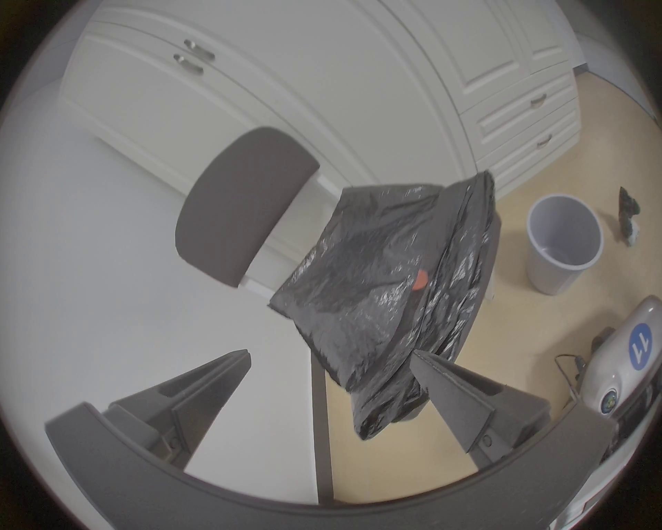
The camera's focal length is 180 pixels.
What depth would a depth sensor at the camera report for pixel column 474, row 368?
419mm
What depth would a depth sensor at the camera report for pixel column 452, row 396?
54mm
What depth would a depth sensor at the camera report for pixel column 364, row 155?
460mm
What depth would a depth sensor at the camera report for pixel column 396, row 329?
223mm
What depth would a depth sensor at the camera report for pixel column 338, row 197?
486mm
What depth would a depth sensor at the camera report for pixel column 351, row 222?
402mm
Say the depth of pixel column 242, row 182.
342mm
